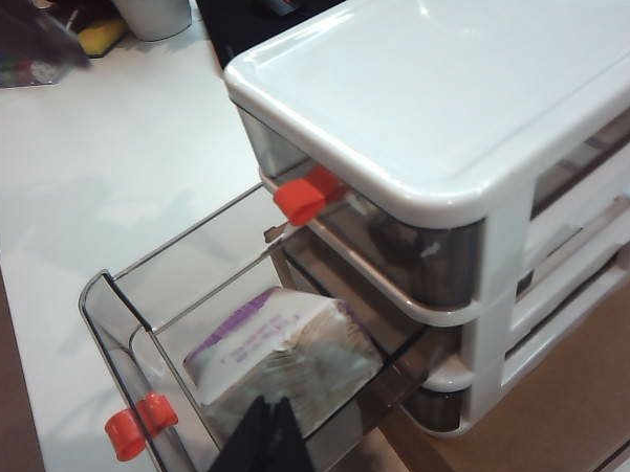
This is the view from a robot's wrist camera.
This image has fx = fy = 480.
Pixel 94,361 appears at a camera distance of 41.7 cm.
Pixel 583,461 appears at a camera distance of 21.6 cm.
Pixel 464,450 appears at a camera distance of 22.6 cm.
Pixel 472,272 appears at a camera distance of 14.9 cm.
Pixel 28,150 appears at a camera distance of 69.6 cm.
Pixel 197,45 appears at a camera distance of 84.4 cm.
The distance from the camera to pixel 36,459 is 36.8 cm.
